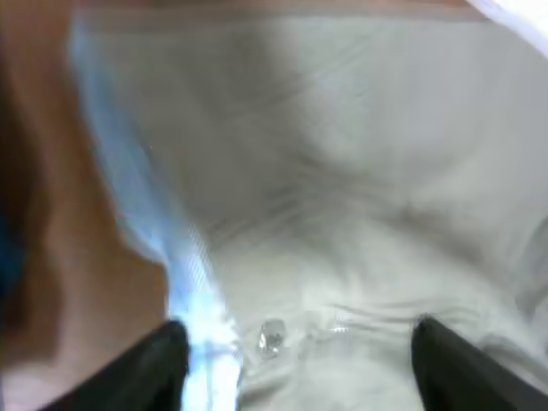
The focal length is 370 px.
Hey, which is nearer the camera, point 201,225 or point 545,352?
That would be point 201,225.

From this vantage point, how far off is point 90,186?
The camera is 18.6cm from point 90,186.

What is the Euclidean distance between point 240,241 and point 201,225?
Around 2.4cm, point to point.

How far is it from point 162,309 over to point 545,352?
36.4cm

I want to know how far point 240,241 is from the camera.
Maybe 21.3cm.

